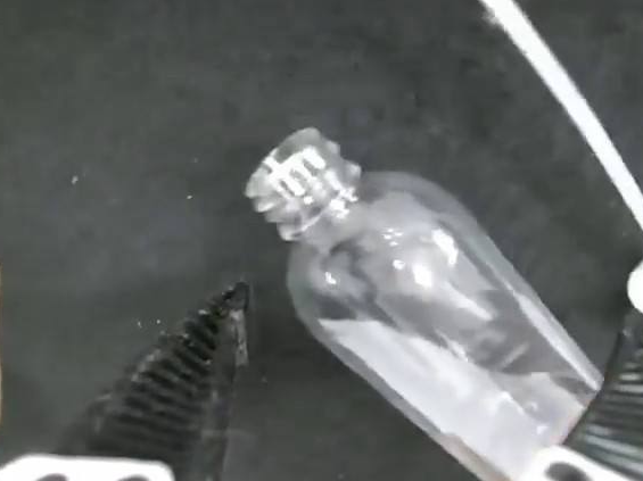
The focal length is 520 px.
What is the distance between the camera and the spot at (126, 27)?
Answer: approx. 105 mm
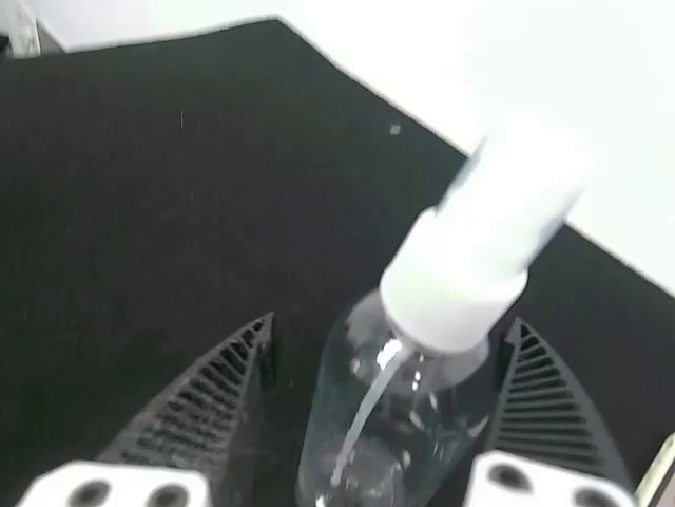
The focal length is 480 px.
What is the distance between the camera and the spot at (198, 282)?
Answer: approx. 210 mm
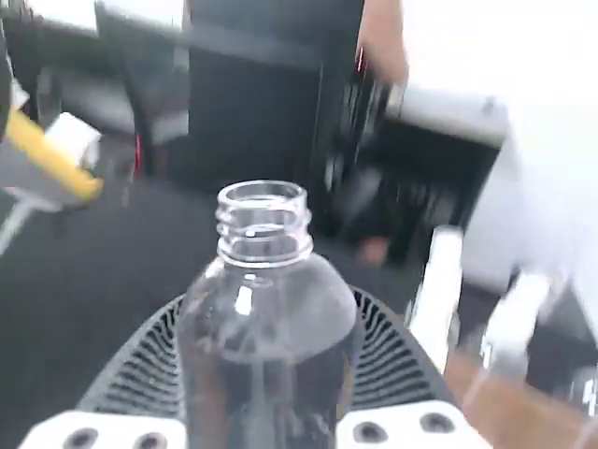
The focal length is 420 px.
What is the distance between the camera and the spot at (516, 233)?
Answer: approx. 1461 mm
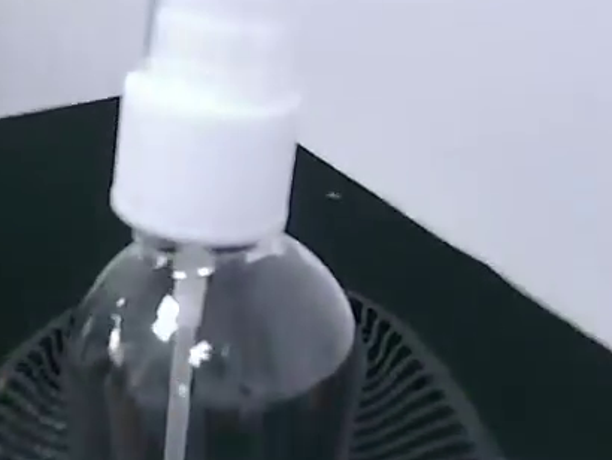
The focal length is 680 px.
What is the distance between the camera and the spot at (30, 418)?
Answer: approx. 95 mm
